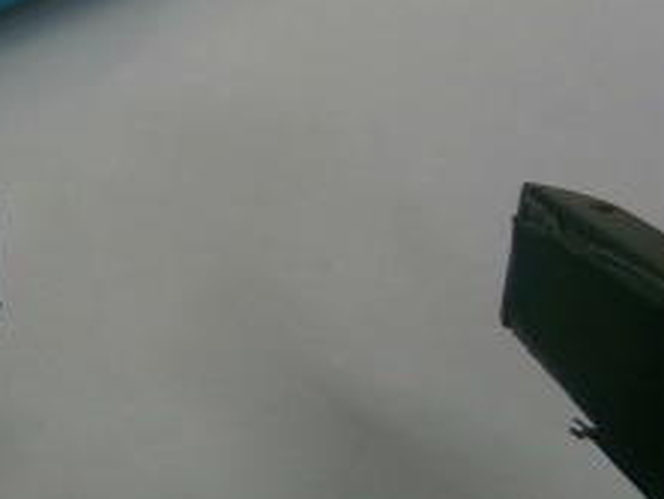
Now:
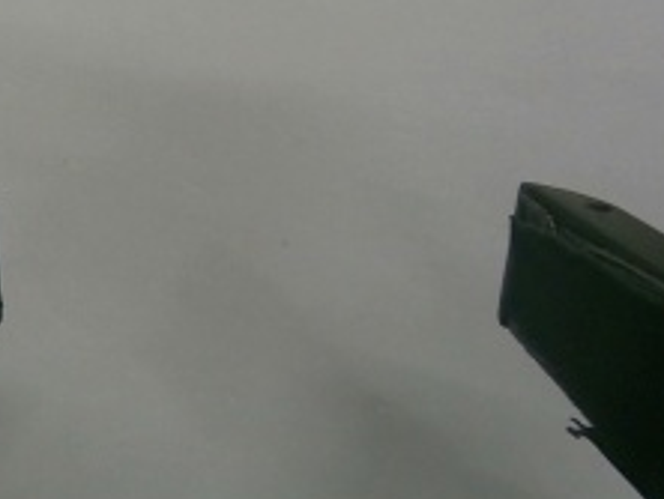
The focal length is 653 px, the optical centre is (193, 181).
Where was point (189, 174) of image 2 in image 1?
[232, 198]
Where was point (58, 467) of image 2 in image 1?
[106, 479]
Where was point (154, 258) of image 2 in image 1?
[198, 278]
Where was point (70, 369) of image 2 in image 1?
[117, 383]
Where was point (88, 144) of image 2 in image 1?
[134, 166]
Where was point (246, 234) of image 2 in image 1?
[287, 258]
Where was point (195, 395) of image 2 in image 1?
[238, 413]
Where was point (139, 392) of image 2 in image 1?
[183, 409]
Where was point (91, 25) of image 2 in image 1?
[136, 50]
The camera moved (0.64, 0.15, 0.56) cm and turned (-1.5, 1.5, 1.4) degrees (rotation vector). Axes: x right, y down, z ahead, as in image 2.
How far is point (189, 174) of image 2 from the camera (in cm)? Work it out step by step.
In image 1: (232, 198)
Lens distortion: small
Without the rotation = (232, 198) rotated by (1.5, -1.5, -1.4) degrees = (215, 180)
Disparity in x = 215 - 189 = 26 px
Pixels from centre = 215 - 193 = 22 px
Depth = (focal length * move right - pixels from centre * move ahead) / disparity = (653 * 0.64 - 22 * 0.56) / 26 = (417.92 - 12.32) / 26 = 405.6 / 26 = 15.6 cm
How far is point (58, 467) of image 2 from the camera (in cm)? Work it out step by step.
In image 1: (106, 479)
Lens distortion: small
Without the rotation = (106, 479) rotated by (1.5, -1.5, -1.4) degrees = (97, 462)
Disparity in x = 97 - 58 = 39 px
Pixels from centre = 97 - 193 = -96 px
Depth = (focal length * move right - pixels from centre * move ahead) / disparity = (653 * 0.64 - (-96) * 0.56) / 39 = (417.92 - (-53.76)) / 39 = 471.68 / 39 = 12.1 cm
